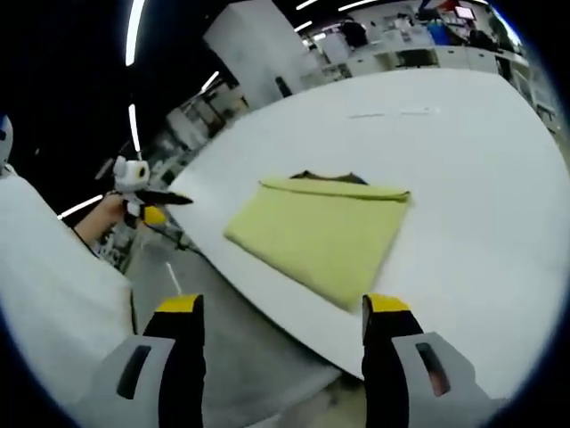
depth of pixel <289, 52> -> Approximately 212.7 centimetres.
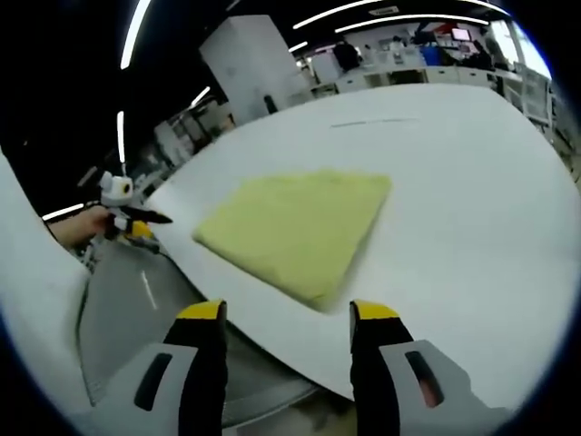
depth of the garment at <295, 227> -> Approximately 27.0 centimetres.
